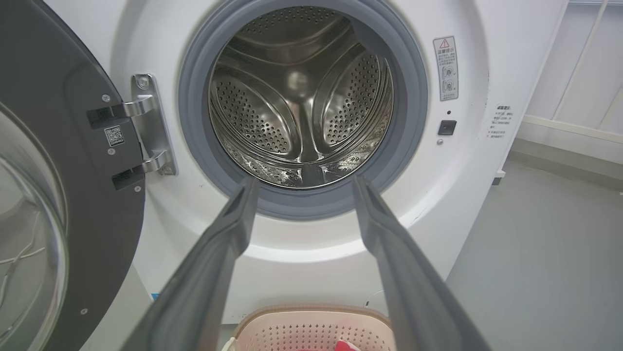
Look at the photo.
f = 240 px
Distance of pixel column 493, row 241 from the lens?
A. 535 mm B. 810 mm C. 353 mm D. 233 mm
B. 810 mm
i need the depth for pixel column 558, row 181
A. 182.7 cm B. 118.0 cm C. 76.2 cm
B. 118.0 cm
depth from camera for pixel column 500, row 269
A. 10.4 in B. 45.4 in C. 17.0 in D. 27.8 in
D. 27.8 in
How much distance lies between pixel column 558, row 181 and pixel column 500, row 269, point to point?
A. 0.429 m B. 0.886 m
B. 0.886 m
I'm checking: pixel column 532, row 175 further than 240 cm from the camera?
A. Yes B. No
B. No
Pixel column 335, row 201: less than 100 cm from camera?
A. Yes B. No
A. Yes
